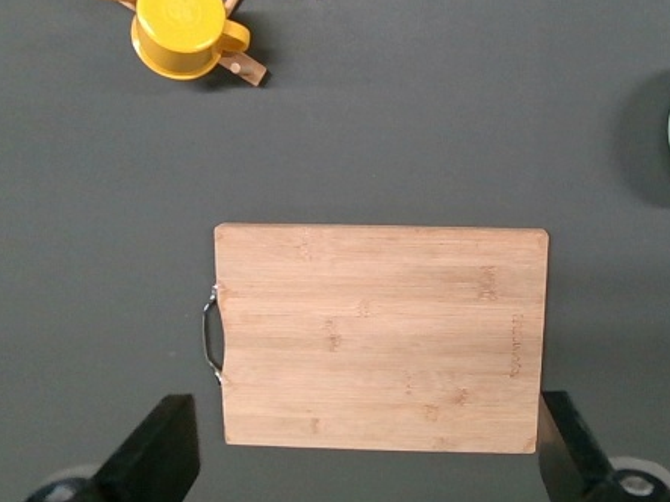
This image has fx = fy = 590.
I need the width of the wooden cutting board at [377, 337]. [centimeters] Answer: 32.4 centimeters.
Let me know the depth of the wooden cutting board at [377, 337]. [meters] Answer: 0.597 meters.
